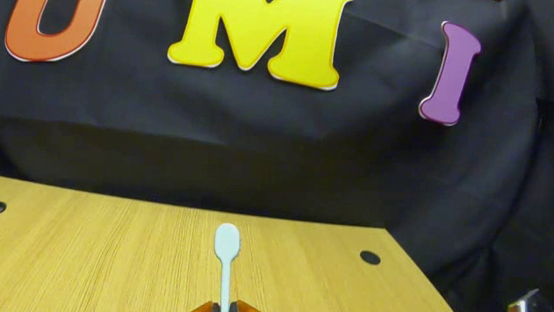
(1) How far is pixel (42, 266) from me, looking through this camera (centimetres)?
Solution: Roughly 27.8 cm.
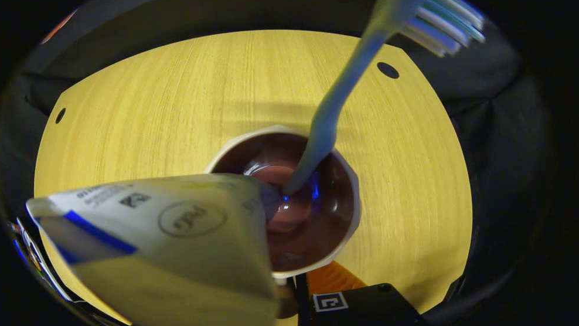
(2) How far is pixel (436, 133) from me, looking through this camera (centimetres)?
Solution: Roughly 35.0 cm.
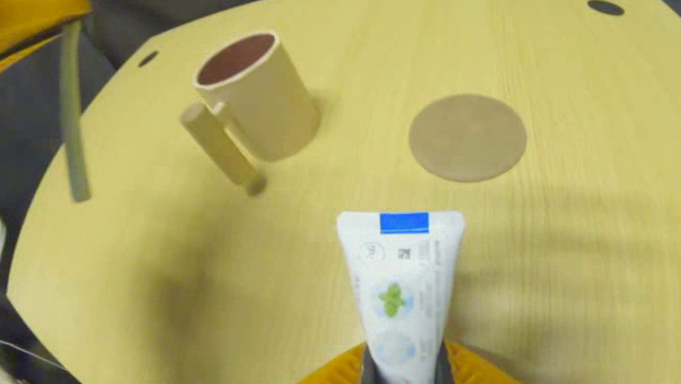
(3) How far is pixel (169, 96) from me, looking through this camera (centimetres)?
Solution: Roughly 42.3 cm.
